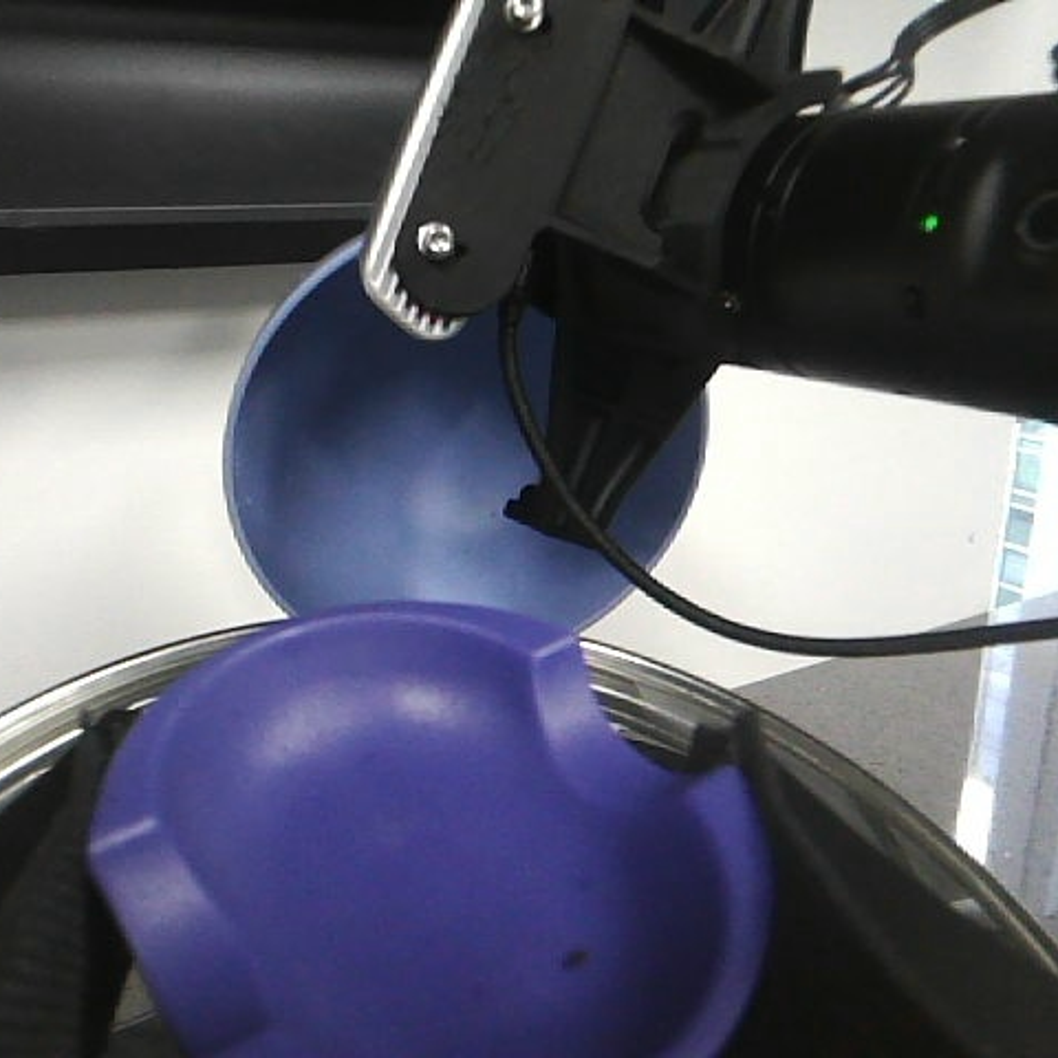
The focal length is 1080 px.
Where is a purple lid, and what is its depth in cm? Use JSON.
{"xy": [384, 838], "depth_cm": 9.9}
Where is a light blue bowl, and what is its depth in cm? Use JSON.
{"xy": [378, 461], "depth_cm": 34.5}
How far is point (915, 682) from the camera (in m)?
0.733
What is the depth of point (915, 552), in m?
0.776
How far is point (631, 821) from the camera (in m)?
0.098
